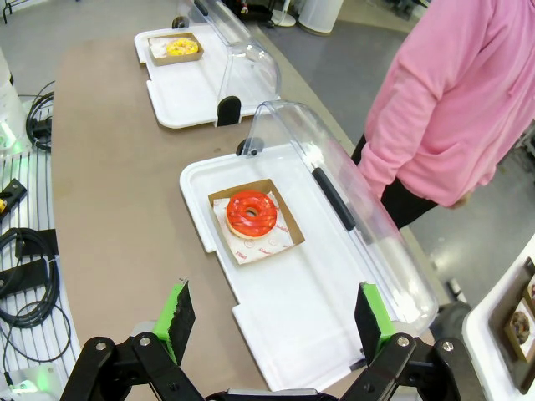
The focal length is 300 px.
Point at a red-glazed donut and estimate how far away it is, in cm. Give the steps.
Pixel: (252, 212)
Edge pixels: (226, 214), (276, 214)
Apparent size = 276 - 226 = 50 px
True size ≈ 8.6 cm
Depth = focal length · true size / apparent size = 300 · 8.6 / 50 = 51.6 cm
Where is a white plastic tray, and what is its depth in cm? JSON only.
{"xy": [296, 296], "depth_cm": 49.5}
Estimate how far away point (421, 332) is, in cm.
34.5
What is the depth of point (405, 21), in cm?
417.6
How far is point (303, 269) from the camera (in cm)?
52.5
